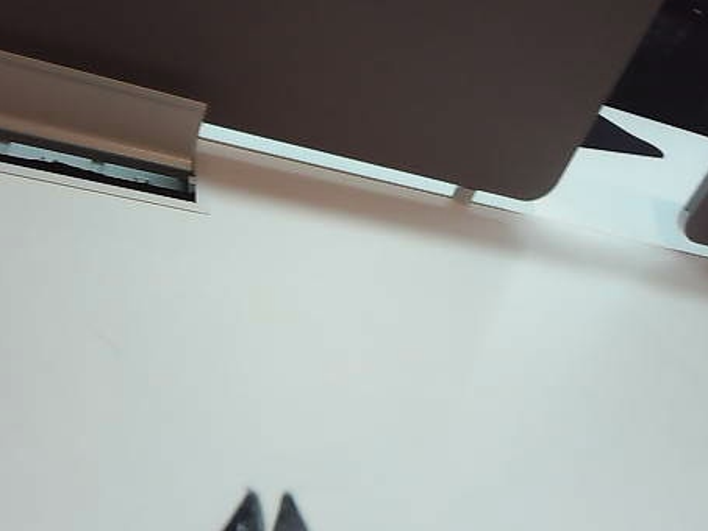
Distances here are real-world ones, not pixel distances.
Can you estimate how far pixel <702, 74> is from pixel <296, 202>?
2547 mm

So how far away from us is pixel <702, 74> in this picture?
2710 mm

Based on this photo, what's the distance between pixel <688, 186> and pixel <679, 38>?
1653 mm

